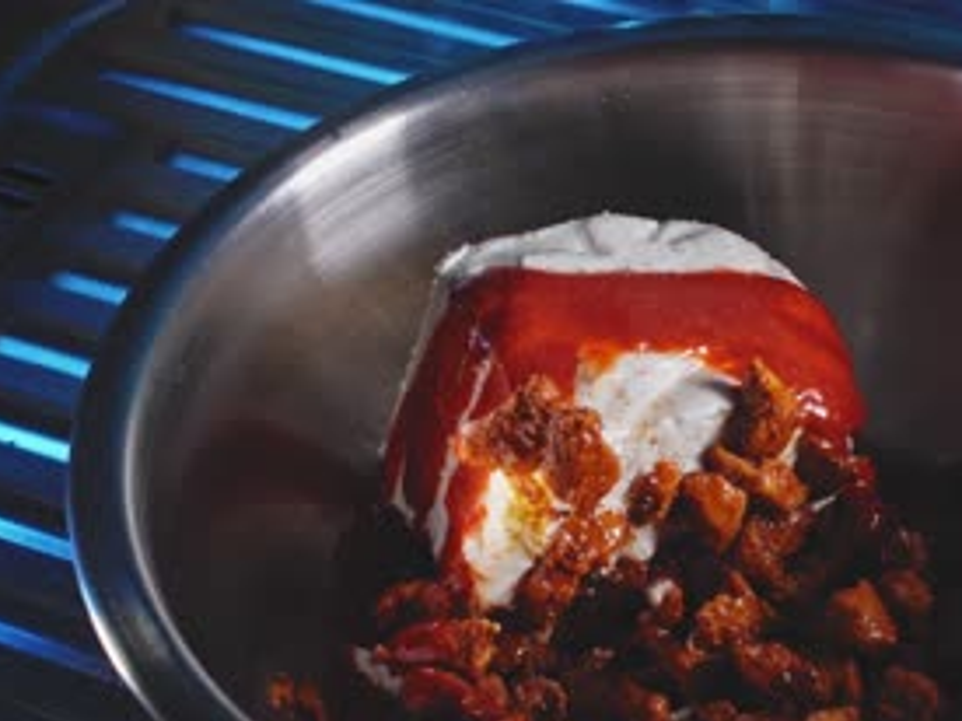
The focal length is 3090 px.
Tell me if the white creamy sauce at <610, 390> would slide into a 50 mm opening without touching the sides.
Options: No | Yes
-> No
